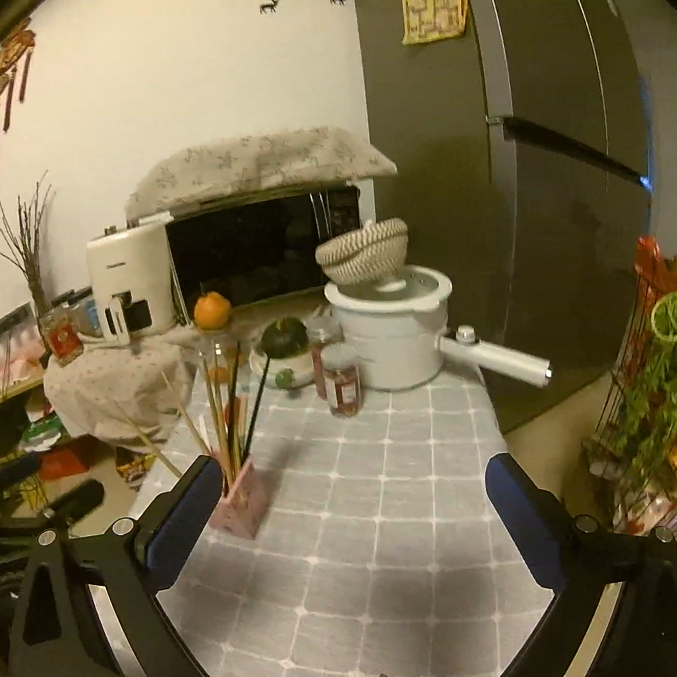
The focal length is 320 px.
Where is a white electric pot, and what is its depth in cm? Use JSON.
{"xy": [395, 321], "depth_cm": 51.1}
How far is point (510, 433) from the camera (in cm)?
89.2
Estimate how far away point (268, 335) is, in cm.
63.1
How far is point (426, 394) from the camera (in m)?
0.59
